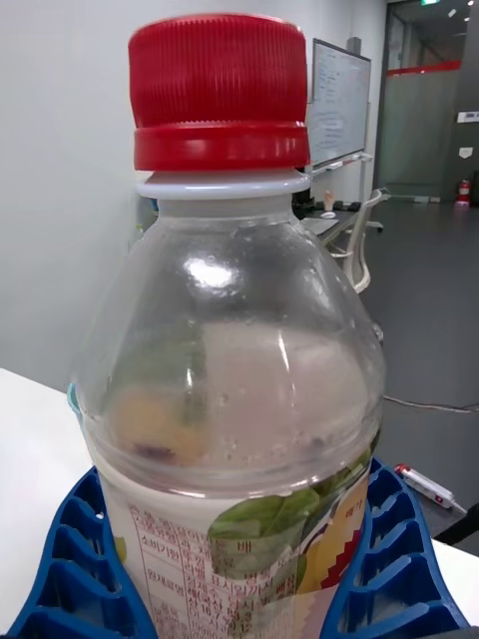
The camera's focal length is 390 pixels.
Figure out whether the point at <312, 145> or the point at <392, 76> is nearer the camera.
Answer:
point at <312, 145>
Figure out whether the point at <30, 94> or the point at <391, 263> is nearer the camera.
Answer:
point at <30, 94>
Figure out whether the point at <418, 49> or the point at <335, 218> is nearer the camera.
Answer:
point at <335, 218>
